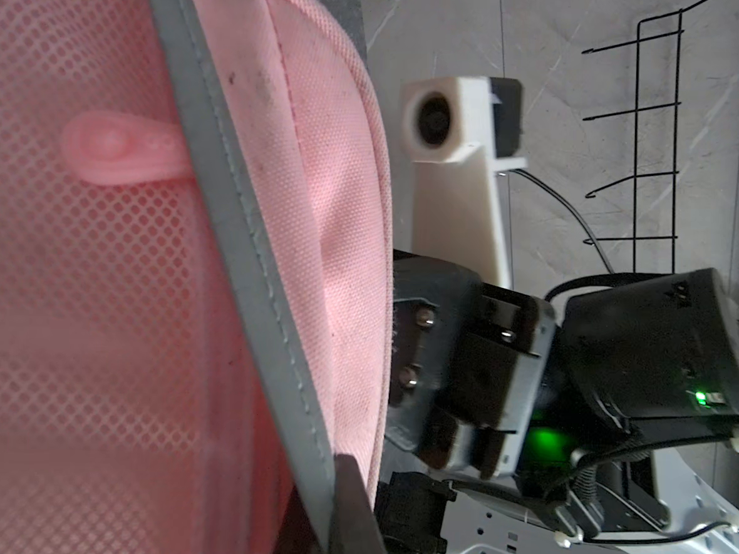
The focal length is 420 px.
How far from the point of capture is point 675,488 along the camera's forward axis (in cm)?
27.8

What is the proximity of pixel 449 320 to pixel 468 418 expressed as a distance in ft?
0.110

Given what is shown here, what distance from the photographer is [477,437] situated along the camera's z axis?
0.527ft

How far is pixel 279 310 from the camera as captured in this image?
0.072 metres

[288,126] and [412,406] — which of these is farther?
[412,406]

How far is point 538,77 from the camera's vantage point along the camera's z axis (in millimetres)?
581

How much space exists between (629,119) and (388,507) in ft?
1.721

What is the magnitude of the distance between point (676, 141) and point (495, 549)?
1.580 feet

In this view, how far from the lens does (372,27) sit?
2.115 feet

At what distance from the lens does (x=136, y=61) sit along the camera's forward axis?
0.250ft

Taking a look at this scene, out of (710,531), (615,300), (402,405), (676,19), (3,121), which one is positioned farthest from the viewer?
(676,19)

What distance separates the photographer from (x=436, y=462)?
0.159 meters

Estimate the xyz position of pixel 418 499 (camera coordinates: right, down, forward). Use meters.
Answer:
(0.049, 0.219, 0.473)

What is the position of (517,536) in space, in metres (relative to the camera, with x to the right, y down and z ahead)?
(0.138, 0.231, 0.437)

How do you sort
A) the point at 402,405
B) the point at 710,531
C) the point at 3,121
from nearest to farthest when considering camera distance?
1. the point at 3,121
2. the point at 402,405
3. the point at 710,531

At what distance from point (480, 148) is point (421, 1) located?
0.547 metres

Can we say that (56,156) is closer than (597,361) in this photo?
Yes

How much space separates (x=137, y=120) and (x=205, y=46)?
0.018 meters

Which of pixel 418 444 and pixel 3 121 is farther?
pixel 418 444

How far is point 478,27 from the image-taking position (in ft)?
1.935

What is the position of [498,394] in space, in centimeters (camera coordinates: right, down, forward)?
(4.5, 3.8, 15.8)

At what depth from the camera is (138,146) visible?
0.073 m

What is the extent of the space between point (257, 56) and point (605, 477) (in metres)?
0.265
